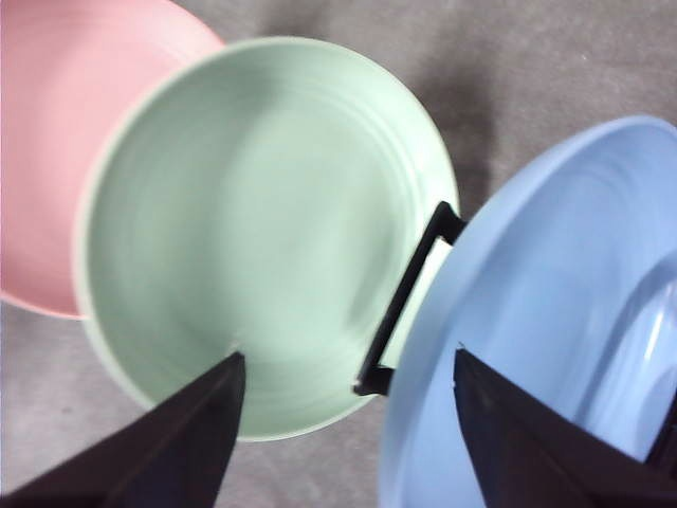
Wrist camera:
At what distance from the camera does the blue plate at (550, 308) appear (millimeters)? Roughly is fine.
=> 181 mm
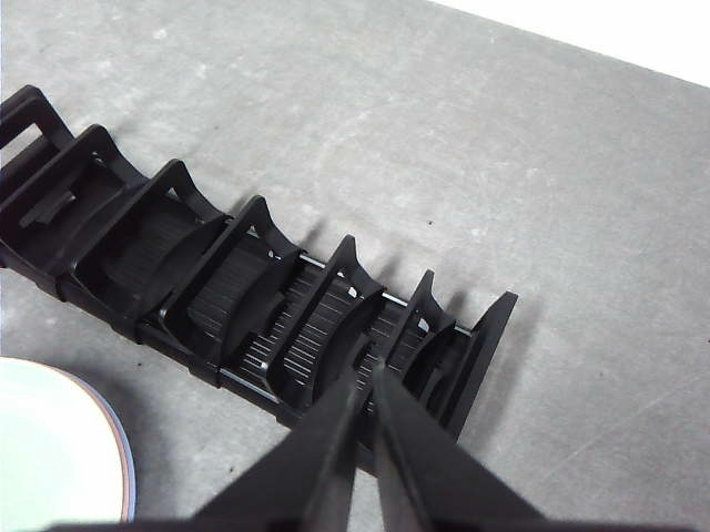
At what distance from the camera does the surface at (533, 460) appear (millimeters)? Roughly is fine.
=> 322 mm
